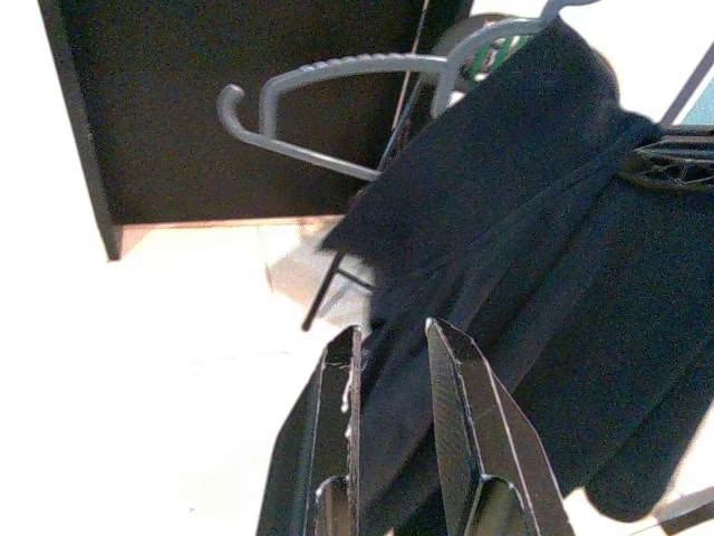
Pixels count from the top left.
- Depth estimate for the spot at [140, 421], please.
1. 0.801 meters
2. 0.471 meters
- 1
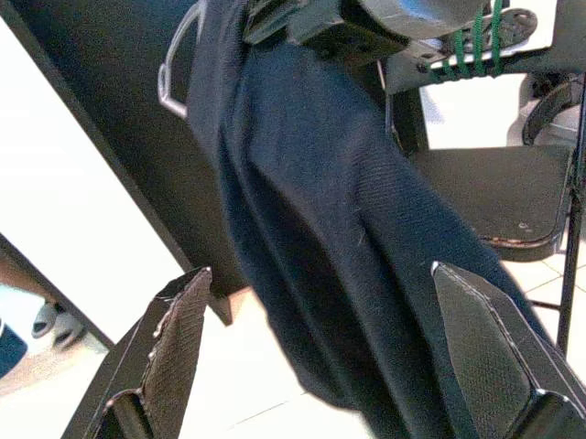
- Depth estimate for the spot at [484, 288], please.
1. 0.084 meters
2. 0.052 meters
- 1
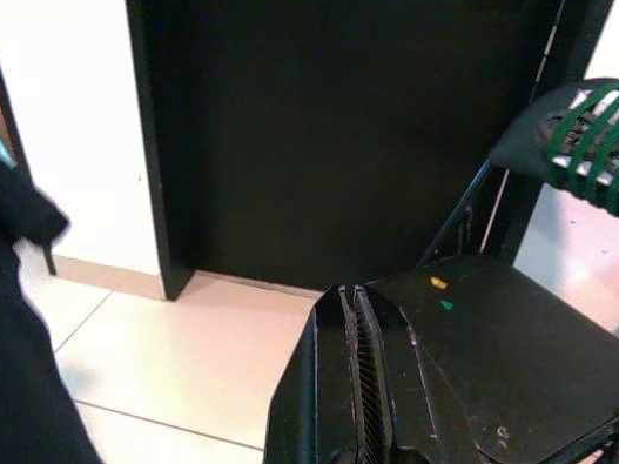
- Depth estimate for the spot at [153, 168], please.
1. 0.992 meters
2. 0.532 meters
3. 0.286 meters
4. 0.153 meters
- 1
